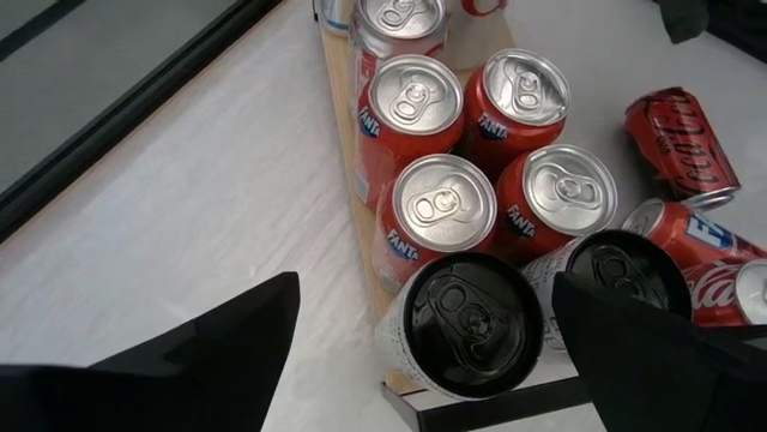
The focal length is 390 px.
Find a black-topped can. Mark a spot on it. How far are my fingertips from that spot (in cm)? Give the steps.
Where the fingertips would meet: at (422, 287), depth: about 11.0 cm
Black-topped can: at (466, 327), depth: about 14.7 cm
Forward = object depth - fingertip depth = 14.7 - 11.0 = 3.7 cm
Right of the fingertips: about 2.0 cm
Down from the fingertips: about 2.1 cm
Total distance = sqrt(forward^2 + right^2 + down^2) = sqrt(3.7^2 + 2.0^2 + 2.1^2) = 4.7 cm
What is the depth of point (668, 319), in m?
0.07
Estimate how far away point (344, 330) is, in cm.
32.9
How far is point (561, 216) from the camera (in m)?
0.20
